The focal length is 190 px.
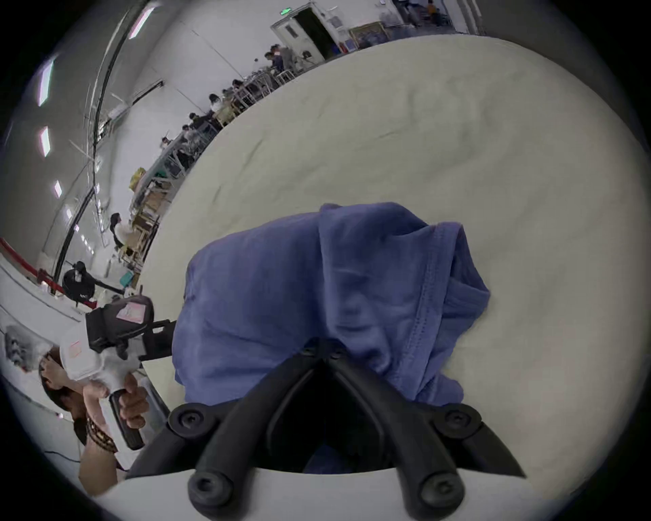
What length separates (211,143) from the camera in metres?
1.020

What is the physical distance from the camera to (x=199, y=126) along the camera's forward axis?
384.0 centimetres
